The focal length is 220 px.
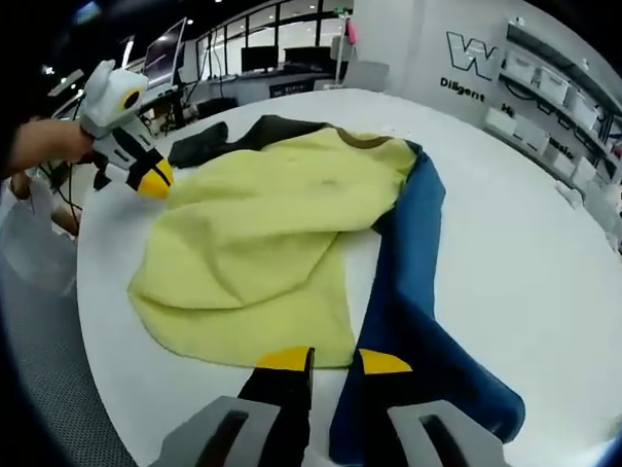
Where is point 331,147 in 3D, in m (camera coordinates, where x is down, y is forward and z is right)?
(-0.126, 0.300, 0.028)

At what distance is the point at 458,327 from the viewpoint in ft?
0.392

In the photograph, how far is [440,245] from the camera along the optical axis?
176mm

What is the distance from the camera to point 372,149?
0.276m

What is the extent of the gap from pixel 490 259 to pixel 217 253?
245 mm

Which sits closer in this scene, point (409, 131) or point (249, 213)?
point (249, 213)

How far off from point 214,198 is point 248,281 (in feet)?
0.324

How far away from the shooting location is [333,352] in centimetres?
11.3

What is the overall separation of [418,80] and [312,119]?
2.370 metres

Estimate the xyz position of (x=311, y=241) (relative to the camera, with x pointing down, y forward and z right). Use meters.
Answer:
(0.006, 0.155, 0.000)

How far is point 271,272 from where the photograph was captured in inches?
5.83

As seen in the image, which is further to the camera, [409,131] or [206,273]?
[409,131]

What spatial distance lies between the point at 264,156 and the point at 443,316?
26.5 centimetres

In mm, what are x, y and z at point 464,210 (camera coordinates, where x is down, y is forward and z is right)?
(-32, 216, 185)

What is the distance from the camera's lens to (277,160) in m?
0.271

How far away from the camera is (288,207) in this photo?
0.149 m

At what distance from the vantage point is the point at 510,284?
0.139m

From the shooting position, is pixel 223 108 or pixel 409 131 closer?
pixel 409 131

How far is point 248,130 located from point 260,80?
190.9cm

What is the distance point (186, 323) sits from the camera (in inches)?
4.84

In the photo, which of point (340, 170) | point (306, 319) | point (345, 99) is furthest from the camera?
point (345, 99)

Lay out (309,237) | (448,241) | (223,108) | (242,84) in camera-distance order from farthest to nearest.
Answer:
(223,108)
(242,84)
(448,241)
(309,237)

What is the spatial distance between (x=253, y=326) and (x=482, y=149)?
25.54 inches
